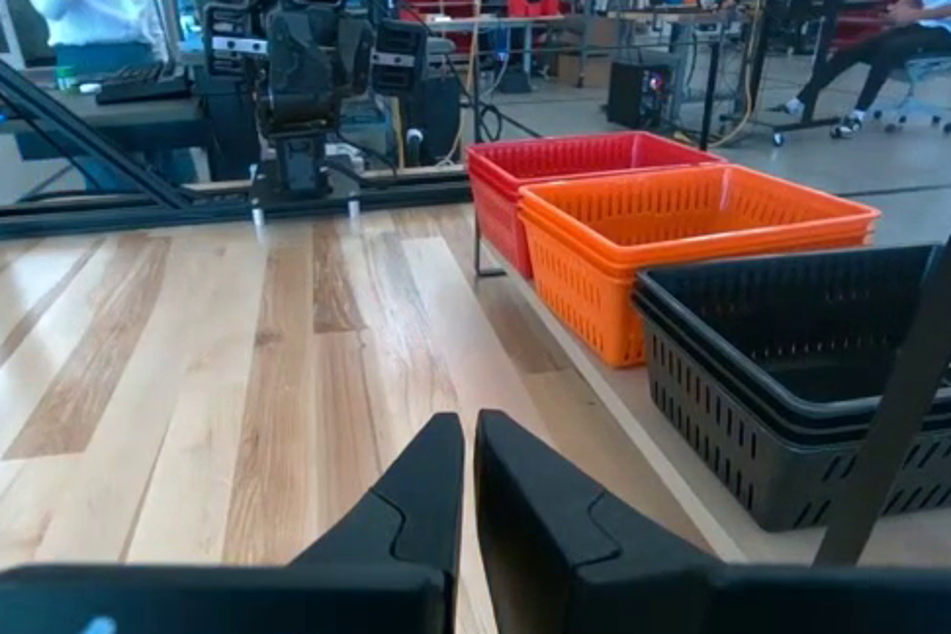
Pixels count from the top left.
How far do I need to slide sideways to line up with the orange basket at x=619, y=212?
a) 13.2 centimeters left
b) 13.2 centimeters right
b
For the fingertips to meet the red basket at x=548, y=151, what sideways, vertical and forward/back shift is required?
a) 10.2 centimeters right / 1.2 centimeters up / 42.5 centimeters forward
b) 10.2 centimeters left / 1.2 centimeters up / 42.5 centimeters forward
a
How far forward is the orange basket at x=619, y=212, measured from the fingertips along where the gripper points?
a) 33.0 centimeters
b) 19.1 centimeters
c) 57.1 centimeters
a
